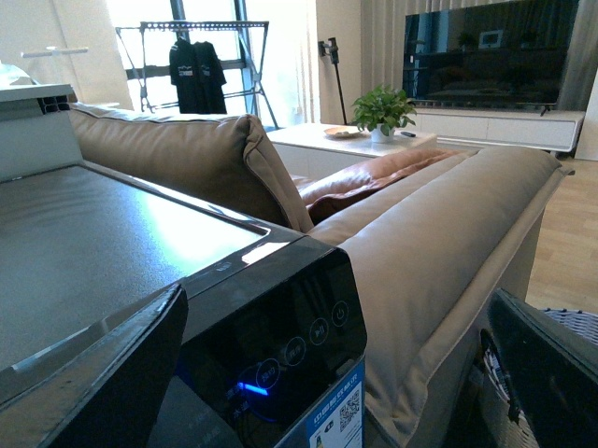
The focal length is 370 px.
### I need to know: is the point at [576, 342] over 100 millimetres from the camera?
no

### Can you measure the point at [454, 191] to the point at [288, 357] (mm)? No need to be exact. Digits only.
602

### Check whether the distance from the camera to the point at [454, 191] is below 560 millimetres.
no

